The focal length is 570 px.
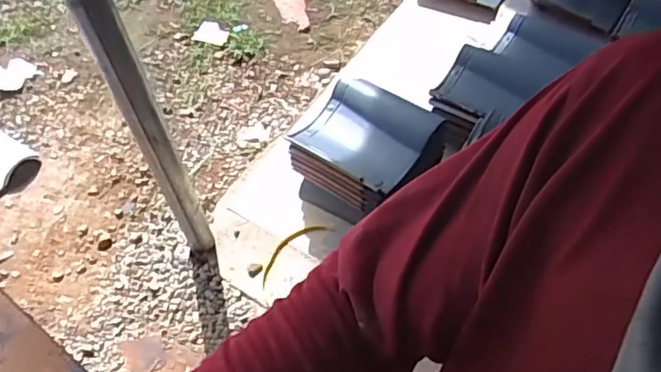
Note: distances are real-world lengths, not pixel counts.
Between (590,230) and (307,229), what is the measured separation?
4.526ft

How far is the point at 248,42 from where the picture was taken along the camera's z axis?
211.4 centimetres

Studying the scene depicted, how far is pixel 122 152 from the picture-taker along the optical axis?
5.899 ft

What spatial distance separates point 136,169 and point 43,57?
0.634m

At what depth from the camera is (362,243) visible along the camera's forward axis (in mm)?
387

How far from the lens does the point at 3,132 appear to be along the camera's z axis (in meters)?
1.811

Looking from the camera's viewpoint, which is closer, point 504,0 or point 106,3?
point 106,3

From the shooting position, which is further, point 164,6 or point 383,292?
point 164,6

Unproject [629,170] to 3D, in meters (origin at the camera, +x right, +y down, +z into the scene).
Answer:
(0.129, -0.007, 0.246)

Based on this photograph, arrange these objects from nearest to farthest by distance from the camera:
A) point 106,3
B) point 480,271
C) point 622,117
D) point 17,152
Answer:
point 622,117 < point 480,271 < point 106,3 < point 17,152

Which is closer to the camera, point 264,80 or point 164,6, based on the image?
point 264,80

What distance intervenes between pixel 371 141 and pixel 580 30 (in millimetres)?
997

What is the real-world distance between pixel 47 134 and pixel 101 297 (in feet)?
2.045

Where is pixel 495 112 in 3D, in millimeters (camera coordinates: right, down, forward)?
(446, -198, 1534)

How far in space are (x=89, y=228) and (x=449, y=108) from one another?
110.0 centimetres

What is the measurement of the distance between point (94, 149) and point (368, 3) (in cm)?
121.9

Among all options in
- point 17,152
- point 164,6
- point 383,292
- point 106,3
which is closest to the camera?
point 383,292

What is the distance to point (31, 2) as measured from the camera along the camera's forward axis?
7.152ft

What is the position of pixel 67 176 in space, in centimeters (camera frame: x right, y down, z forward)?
(-80.6, -2.9, 173.2)

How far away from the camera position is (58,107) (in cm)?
189.2

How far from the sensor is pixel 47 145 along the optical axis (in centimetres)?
178.9

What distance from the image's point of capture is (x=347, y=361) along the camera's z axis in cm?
38.1

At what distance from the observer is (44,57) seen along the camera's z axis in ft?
6.583
